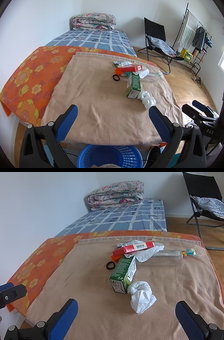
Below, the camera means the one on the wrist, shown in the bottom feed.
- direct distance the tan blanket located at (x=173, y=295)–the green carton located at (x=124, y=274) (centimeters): 15.6
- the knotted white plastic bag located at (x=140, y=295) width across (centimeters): 6.2
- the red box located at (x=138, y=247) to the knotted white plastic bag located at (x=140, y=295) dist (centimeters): 17.7
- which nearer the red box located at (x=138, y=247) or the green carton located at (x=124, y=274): green carton
